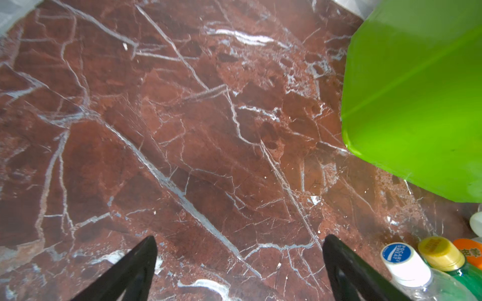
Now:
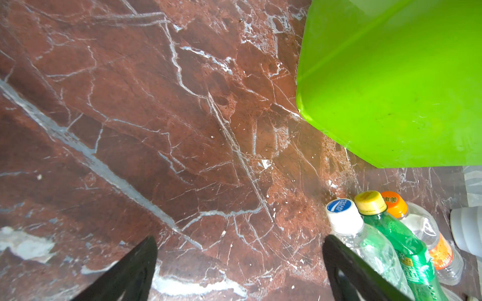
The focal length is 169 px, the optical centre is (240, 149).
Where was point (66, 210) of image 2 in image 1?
[168, 236]
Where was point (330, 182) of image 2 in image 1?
[390, 218]
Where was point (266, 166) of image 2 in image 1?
[315, 202]
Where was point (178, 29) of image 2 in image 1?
[236, 94]
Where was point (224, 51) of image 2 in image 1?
[271, 103]
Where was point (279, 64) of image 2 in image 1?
[322, 104]
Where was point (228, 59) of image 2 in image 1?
[275, 109]
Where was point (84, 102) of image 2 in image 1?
[178, 158]
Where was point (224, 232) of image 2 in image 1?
[279, 264]
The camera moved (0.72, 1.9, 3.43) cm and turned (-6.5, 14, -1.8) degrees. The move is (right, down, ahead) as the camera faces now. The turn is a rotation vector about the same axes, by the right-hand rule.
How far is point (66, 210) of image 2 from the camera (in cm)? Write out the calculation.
Match in image 1: (168, 236)
Lens distortion: small, but non-square pixels can throw off triangulation
Depth ≈ 10.9 cm
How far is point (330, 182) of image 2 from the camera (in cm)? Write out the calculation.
Match in image 1: (390, 218)
Lens distortion: small
Without the rotation = (390, 218) rotated by (6.5, -14, 1.8) degrees = (323, 191)
Shift in y = 191 - 182 = 9 px, too small to triangulate
Depth ≈ 23.3 cm
